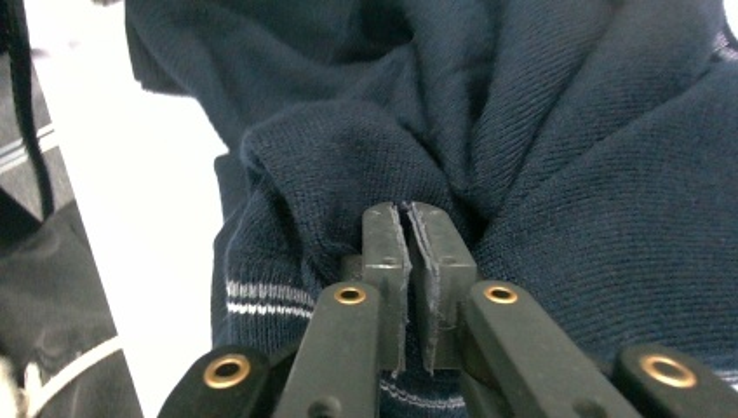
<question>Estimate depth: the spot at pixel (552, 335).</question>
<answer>Approximately 62 millimeters.</answer>
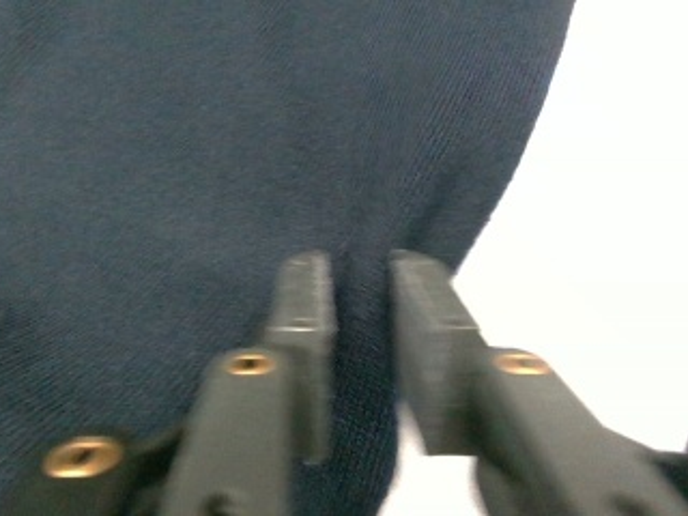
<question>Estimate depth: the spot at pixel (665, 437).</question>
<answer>Approximately 106 millimeters.</answer>
